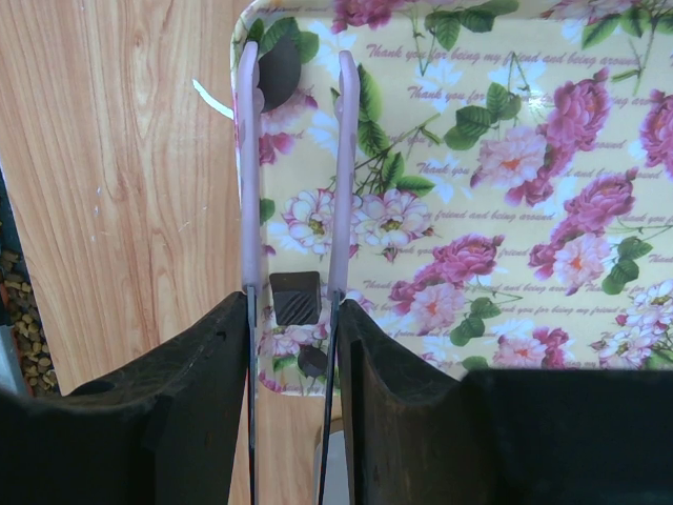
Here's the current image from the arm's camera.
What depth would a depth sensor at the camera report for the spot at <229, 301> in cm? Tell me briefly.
About 13.8 centimeters.
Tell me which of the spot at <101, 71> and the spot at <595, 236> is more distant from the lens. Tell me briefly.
Probably the spot at <595, 236>.
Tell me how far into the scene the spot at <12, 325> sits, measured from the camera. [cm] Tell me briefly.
About 26.6 centimeters.
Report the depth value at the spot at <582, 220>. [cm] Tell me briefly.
Roughly 24.1 centimeters from the viewpoint.
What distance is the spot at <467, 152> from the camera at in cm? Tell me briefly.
Depth: 22.0 centimeters.
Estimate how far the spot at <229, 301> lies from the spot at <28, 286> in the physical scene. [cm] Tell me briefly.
They're about 19.8 centimeters apart.
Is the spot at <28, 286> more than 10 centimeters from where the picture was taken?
yes
